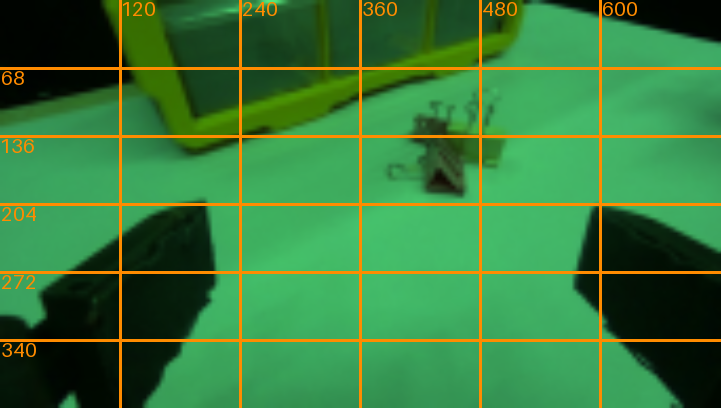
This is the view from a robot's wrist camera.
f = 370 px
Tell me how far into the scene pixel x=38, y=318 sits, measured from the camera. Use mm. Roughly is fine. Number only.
184

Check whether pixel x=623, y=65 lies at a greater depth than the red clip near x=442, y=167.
yes

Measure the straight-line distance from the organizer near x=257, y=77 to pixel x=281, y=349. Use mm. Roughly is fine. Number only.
213

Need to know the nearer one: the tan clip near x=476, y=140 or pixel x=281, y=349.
pixel x=281, y=349

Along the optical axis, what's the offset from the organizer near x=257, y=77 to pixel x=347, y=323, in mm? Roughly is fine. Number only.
-112

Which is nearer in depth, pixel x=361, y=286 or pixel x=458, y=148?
pixel x=361, y=286

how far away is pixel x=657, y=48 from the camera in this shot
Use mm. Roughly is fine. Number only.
463

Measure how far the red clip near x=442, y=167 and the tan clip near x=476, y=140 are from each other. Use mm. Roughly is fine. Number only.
39

